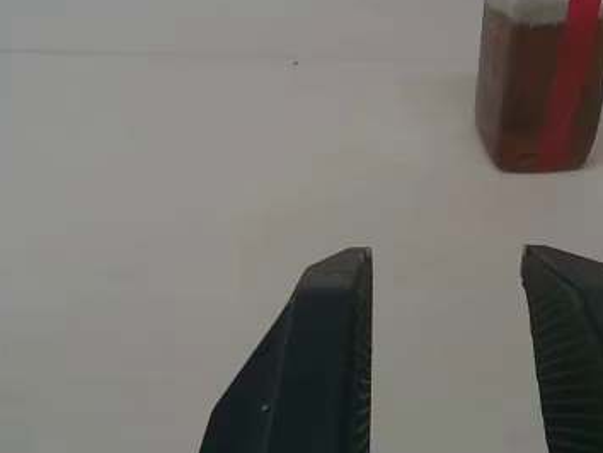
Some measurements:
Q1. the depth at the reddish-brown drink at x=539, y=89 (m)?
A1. 0.234 meters.

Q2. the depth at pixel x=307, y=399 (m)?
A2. 0.066 meters.

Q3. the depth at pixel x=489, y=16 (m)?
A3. 0.243 meters.

